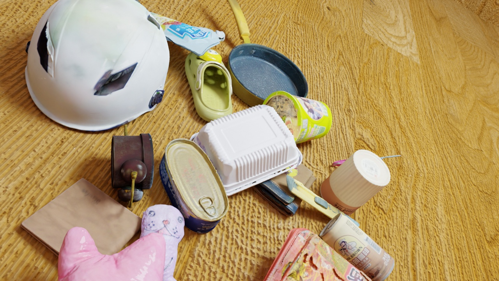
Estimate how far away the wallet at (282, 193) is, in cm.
65.1
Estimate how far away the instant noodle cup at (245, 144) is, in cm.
61.4
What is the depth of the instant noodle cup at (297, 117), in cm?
72.3
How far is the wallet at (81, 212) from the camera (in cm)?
46.7
